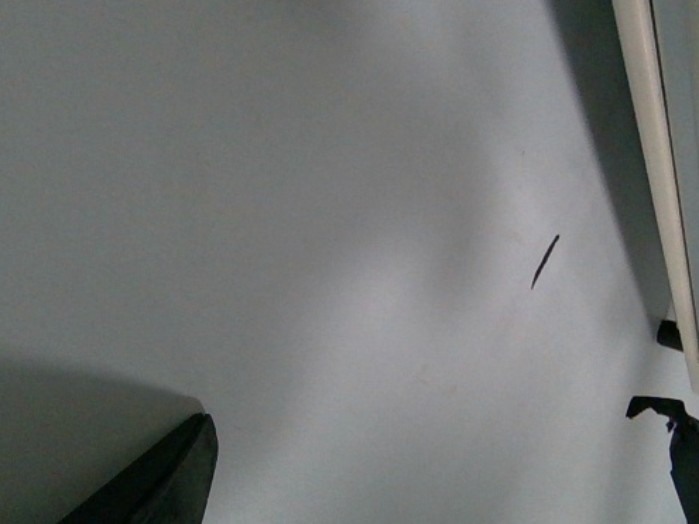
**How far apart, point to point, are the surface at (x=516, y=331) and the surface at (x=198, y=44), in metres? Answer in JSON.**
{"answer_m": 0.14}

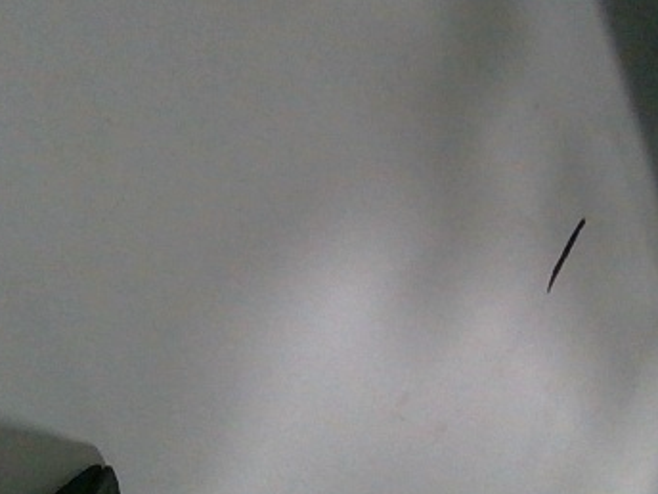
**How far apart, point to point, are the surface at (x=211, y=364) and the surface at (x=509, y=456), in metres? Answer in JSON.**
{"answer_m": 0.12}

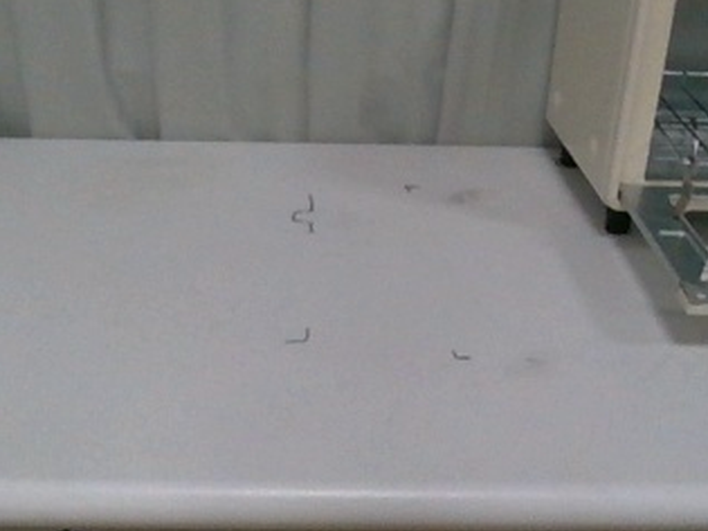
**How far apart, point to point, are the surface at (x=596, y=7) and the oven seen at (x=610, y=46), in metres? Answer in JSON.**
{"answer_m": 0.04}

